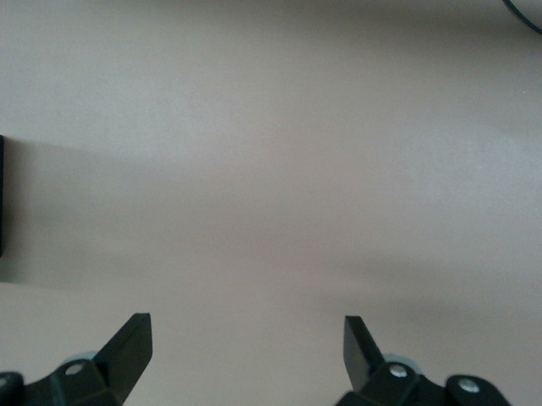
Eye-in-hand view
Query: Please tell me the depth of point (68, 65) as seen from the camera.
1. 33.4 cm
2. 54.8 cm
Result: 2. 54.8 cm
Query: the depth at point (486, 26)?
1. 52.1 cm
2. 92.5 cm
Result: 1. 52.1 cm
Query: Need depth of point (172, 278) from the camera.
1. 116.5 cm
2. 57.1 cm
3. 28.0 cm
Result: 2. 57.1 cm
Query: what depth is point (480, 19) at
1. 52.1 cm
2. 29.7 cm
Result: 1. 52.1 cm
